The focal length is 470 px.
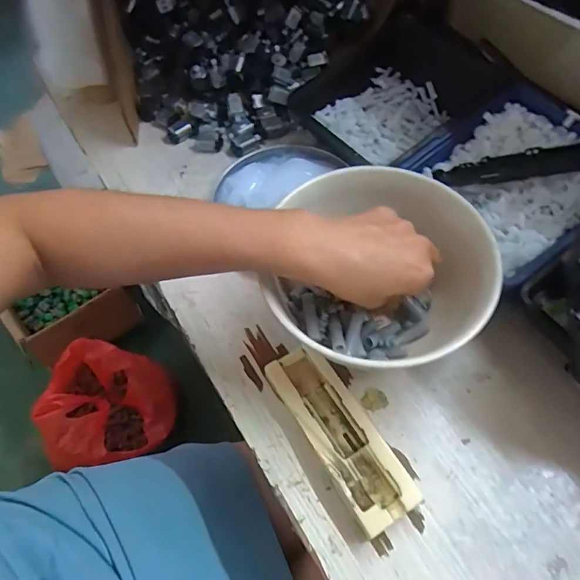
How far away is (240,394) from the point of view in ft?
1.243

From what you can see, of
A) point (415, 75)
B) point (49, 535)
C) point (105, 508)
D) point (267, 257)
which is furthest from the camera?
point (415, 75)

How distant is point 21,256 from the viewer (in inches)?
10.93

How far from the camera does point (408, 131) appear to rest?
1.587 ft

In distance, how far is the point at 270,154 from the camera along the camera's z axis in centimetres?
48.6

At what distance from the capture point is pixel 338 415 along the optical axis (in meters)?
0.350

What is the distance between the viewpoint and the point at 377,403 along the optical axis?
0.366m

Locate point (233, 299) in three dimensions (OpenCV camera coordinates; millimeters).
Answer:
(-50, 8, 417)

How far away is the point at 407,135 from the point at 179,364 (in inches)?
30.86

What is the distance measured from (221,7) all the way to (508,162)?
0.377 meters

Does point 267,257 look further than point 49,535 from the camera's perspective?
No

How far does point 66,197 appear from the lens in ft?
0.965

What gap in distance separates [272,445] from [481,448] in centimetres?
15.5

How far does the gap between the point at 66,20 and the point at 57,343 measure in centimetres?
74.4

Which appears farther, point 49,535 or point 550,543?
point 49,535

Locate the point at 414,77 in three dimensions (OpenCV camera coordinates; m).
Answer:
(0.136, -0.232, 0.511)

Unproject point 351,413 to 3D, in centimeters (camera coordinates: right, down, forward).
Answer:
(4.5, 9.0, 34.0)

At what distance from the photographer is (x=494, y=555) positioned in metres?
0.308

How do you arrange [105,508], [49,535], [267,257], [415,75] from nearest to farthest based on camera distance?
[267,257], [49,535], [105,508], [415,75]

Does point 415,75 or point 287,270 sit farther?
point 415,75

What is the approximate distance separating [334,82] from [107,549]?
0.489 meters

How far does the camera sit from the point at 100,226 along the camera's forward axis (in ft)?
0.922

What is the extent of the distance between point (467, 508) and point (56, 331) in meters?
0.934
